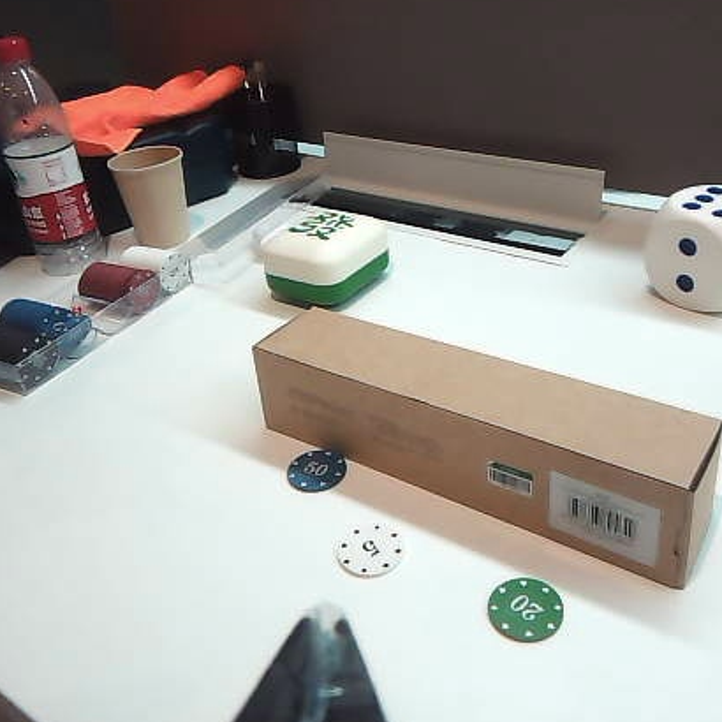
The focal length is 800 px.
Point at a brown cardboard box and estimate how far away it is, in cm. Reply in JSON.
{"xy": [604, 471], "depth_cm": 41.2}
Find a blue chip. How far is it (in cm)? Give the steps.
Position in the image: (314, 471)
Edges: (287, 471), (346, 471)
Size in the image = 346 − 287 = 59 px
Actual size ≈ 3.8 cm
Depth = focal length × actual size ÷ size in the image = 800 × 3.8 ÷ 59 = 51.5 cm
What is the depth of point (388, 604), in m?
0.424
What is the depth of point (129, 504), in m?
0.508
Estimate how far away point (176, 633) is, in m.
0.419
